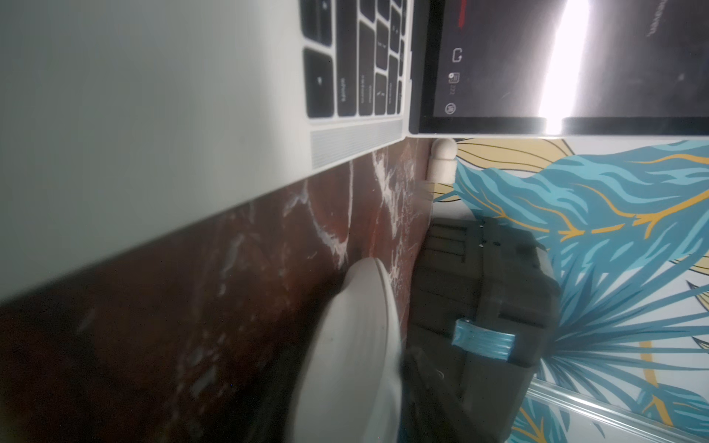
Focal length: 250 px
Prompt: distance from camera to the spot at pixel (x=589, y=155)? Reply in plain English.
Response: Its depth is about 0.386 m.

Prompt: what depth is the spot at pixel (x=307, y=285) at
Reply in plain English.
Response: Depth: 0.104 m.

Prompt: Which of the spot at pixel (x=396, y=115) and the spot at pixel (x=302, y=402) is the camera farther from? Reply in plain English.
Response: The farther one is the spot at pixel (x=396, y=115).

